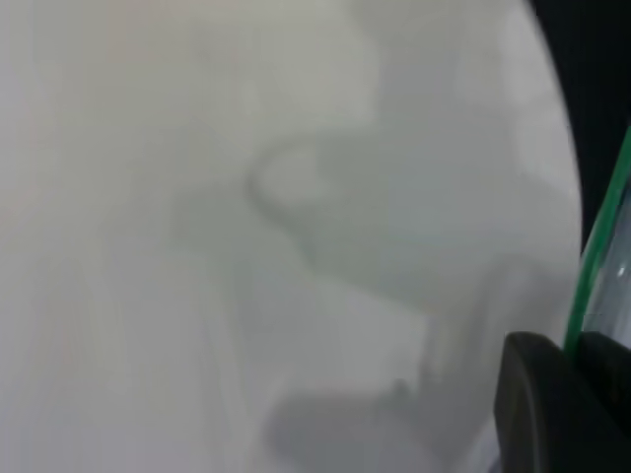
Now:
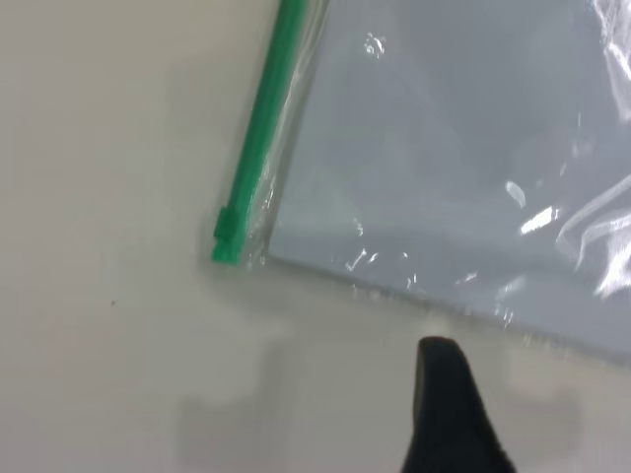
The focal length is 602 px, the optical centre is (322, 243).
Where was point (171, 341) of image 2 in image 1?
out of view
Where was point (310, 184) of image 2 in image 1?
out of view
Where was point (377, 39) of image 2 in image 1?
out of view
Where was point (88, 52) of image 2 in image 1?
out of view
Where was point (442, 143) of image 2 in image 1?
out of view
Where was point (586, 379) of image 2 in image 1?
out of view
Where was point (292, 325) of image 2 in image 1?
out of view
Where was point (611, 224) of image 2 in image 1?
out of view
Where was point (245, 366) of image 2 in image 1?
out of view
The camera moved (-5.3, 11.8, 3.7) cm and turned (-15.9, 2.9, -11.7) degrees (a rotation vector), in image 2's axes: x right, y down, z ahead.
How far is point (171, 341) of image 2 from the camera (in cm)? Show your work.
In image 1: out of view, so can't triangulate
Depth ≈ 23.0 cm
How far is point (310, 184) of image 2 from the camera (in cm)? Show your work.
In image 1: out of view, so can't triangulate
Depth ≈ 23.2 cm
